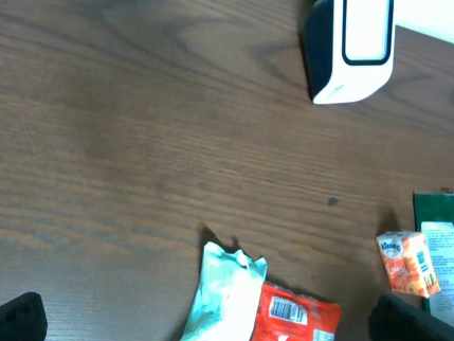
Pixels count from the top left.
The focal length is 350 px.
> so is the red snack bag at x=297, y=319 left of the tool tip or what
no
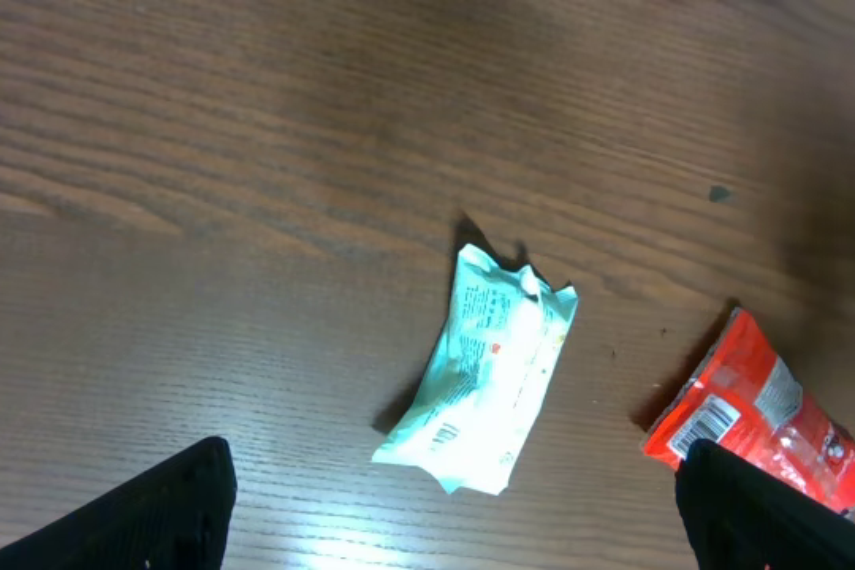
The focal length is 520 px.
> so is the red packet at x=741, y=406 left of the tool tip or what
no
